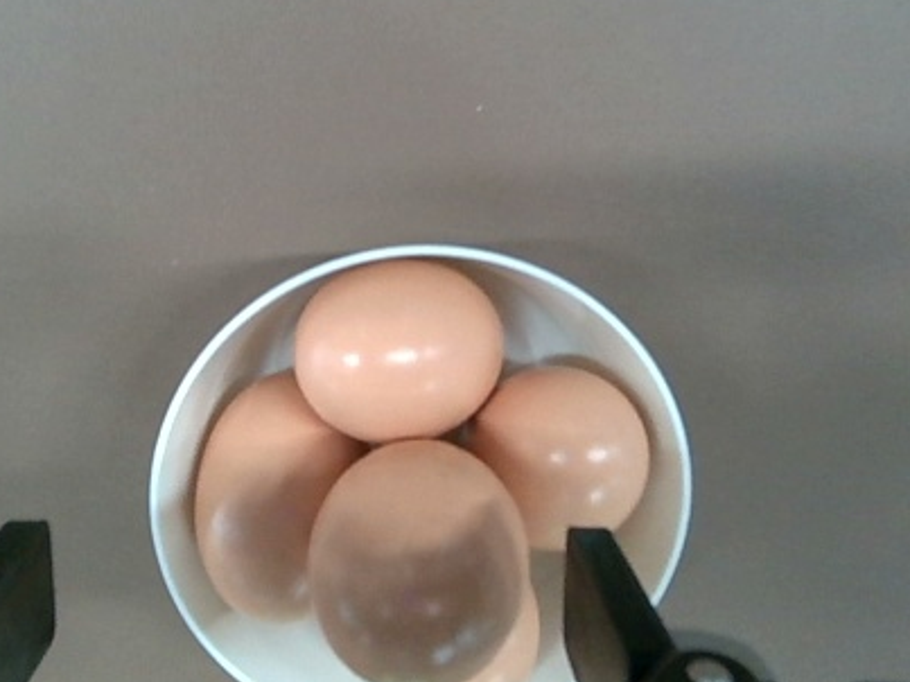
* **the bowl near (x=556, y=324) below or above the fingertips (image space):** above
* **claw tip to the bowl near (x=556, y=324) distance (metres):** 0.073
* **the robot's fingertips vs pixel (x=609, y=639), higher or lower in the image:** higher
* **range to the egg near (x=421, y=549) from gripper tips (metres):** 0.021
